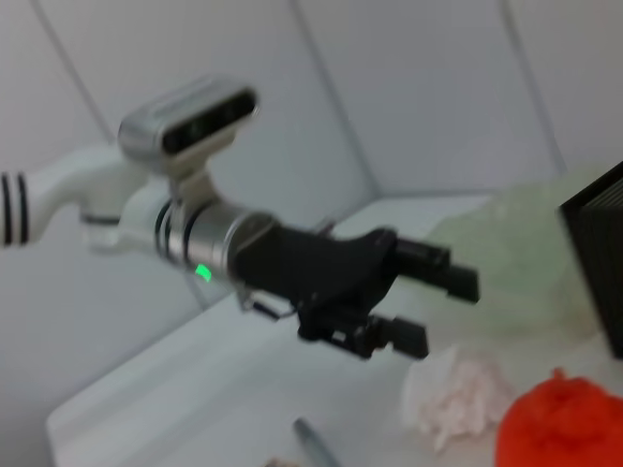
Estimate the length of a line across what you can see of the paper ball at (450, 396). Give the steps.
Physical span ≈ 7.2 cm
Opposite edges: (408, 426), (496, 365)
Span in pixels = √((496 − 408)² + (426 − 365)²) = 107 px
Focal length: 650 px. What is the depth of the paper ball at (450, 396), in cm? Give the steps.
Distance from the camera = focal length × physical span ÷ span in pixels = 650 × 7.2 ÷ 107 = 43.7 cm
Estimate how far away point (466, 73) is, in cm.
75.7
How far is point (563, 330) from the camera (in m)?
0.48
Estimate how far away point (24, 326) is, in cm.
86.2
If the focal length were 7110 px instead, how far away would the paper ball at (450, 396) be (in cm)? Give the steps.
Distance from the camera = focal length × physical span ÷ span in pixels = 7110 × 7.2 ÷ 107 = 478.4 cm
